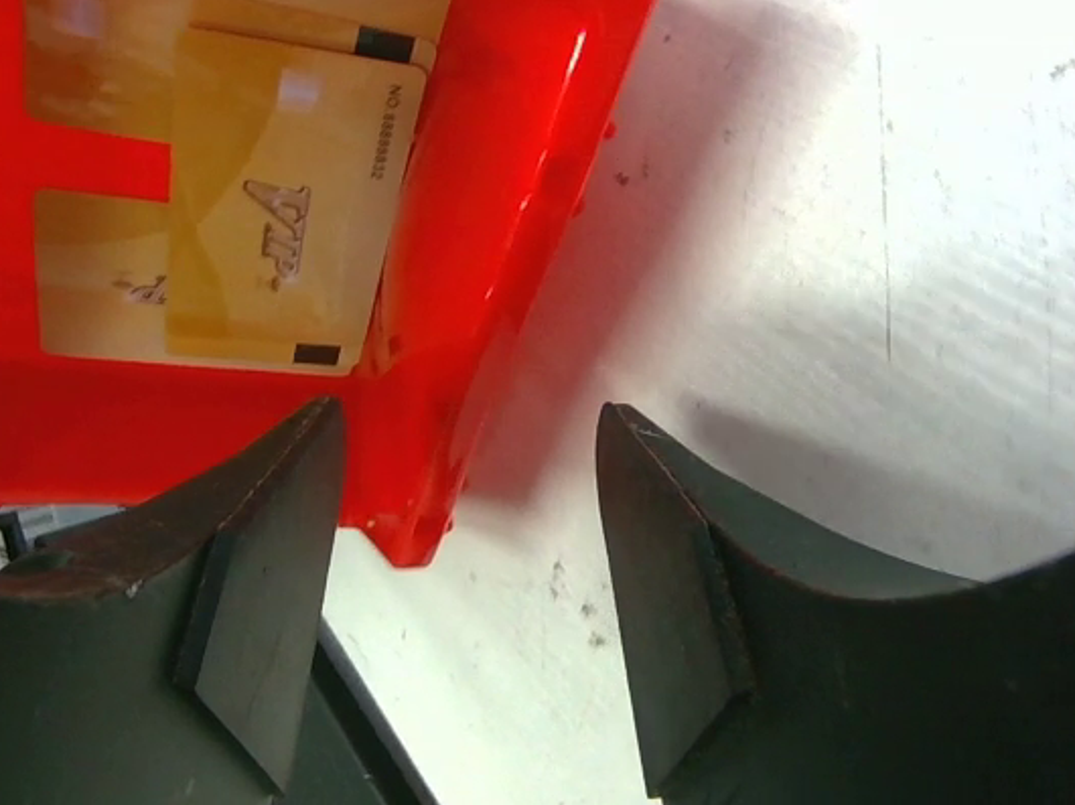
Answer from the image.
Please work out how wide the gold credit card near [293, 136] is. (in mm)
47 mm
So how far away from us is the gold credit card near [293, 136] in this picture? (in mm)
167 mm
